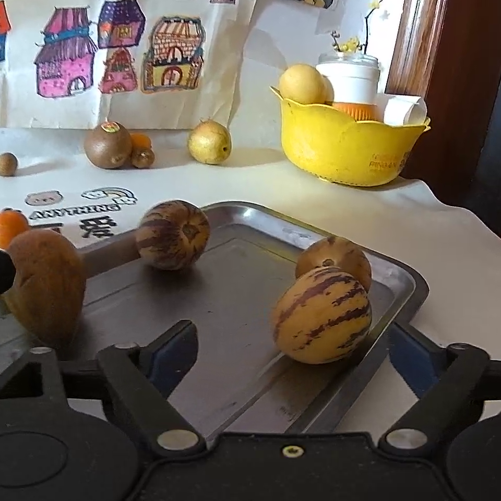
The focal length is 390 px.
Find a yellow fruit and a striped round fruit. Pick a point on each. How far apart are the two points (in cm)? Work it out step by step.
Yellow fruit: pixel (301, 84), depth: about 42.8 cm
Striped round fruit: pixel (321, 317), depth: about 18.2 cm
Gap in the image plane: about 21.1 cm
Depth gap = 42.8 - 18.2 = 24.6 cm
Straight-line distance = sqrt(gap in the image plane^2 + depth gap^2) = sqrt(21.1^2 + 24.6^2) = 32.4 cm
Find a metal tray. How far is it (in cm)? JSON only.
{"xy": [240, 385], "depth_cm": 18.6}
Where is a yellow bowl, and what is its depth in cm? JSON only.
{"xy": [336, 147], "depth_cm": 44.3}
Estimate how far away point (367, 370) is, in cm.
18.8
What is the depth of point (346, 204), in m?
0.44
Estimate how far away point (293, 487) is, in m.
0.04
